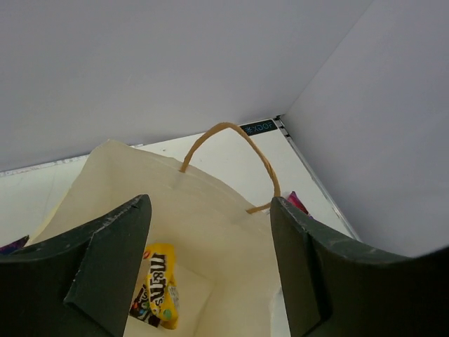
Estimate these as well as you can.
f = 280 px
gripper tip distance to the paper bag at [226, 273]: 11 inches.
